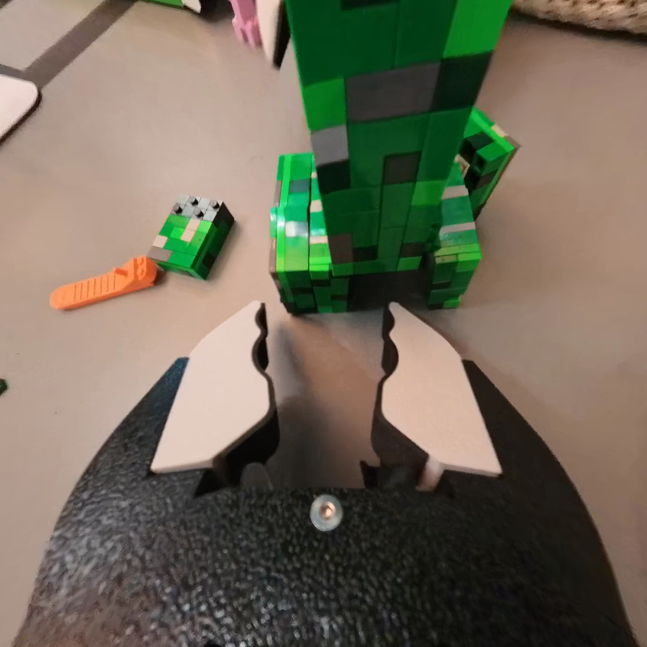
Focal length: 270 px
Question: Which one is more in the foreground, the orange brick separator at 101,285 or the grey table at 140,140?
Answer: The orange brick separator, it seems.

Question: Note to self: check how much farther the point at 204,69 is from the camera than the loose green leg block at 192,238. I need it in cm.
Answer: 8.1cm behind.

Question: Which is closer: the point at 541,70, the point at 290,461?
Answer: Should be the point at 290,461.

Question: How far does the point at 23,187 lie from the point of view of this shot? I need it in cm.
Answer: Its depth is about 22.3cm.

Question: Give me the range from the camera to the point at 168,334. I need it in cm.
Answer: It's 16.3cm away.

Question: Tell me how far into the scene the point at 532,444 sits, measured from the camera. I need it in cm.
Answer: It's 6.5cm away.

